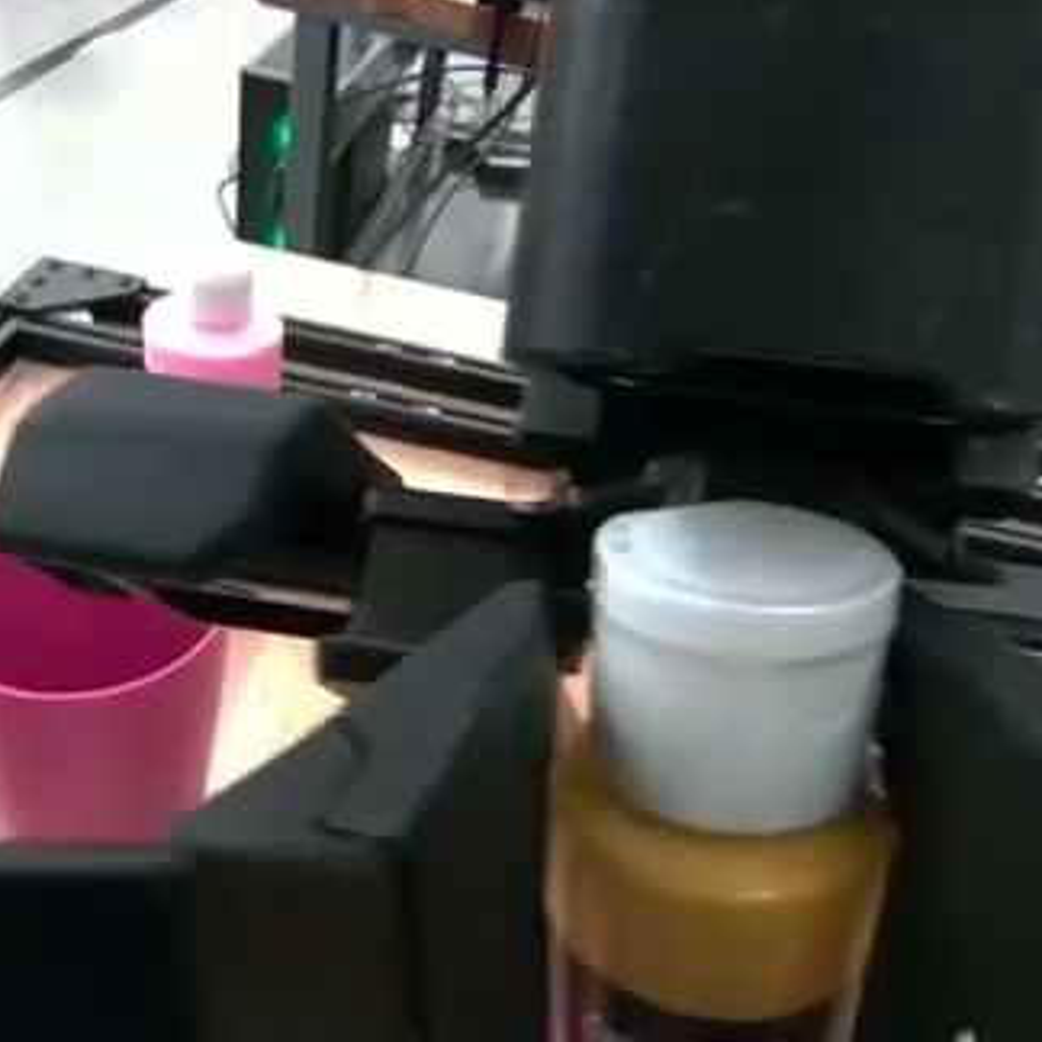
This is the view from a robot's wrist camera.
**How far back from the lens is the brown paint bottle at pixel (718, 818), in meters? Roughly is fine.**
0.09 meters.

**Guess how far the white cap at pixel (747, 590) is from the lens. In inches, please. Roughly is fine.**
3 inches.

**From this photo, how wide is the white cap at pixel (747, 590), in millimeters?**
26 millimeters.

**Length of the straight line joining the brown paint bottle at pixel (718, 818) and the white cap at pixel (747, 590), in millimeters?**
20 millimeters.

